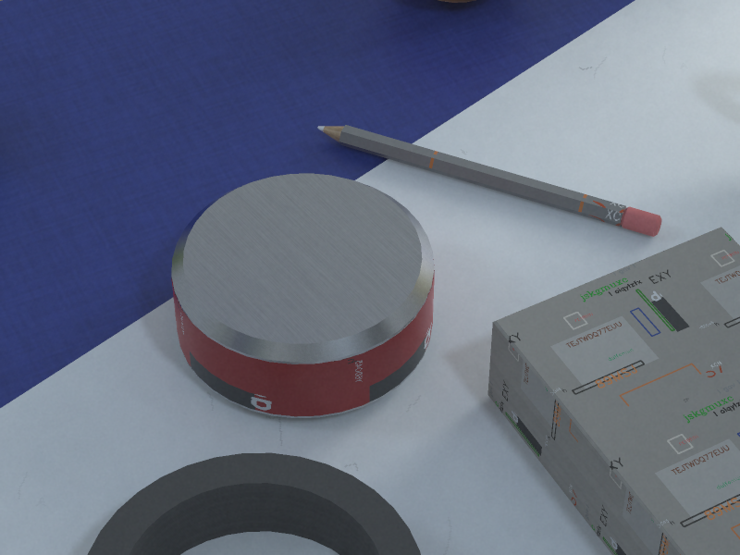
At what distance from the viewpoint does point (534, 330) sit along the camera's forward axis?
60.3 cm

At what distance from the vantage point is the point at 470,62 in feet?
2.46

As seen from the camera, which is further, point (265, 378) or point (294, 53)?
point (294, 53)

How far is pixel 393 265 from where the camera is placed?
2.048 ft

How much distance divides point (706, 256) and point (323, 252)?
123 millimetres

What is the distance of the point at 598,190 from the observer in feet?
2.29

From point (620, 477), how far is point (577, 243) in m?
0.14

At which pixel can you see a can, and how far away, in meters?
(303, 295), 0.615 meters

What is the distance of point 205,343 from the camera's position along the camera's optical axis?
2.012ft

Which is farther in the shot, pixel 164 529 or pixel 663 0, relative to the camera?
pixel 663 0

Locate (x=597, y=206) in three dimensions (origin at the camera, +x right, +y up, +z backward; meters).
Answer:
(0.080, 0.025, -0.683)

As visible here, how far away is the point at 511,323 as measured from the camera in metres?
0.60

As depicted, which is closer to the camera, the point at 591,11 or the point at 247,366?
the point at 247,366

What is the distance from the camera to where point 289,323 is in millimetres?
607

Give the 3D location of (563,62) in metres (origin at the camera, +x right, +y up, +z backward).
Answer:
(0.074, 0.083, -0.749)

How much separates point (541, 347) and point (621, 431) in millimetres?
40

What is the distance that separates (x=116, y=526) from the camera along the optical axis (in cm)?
56.6
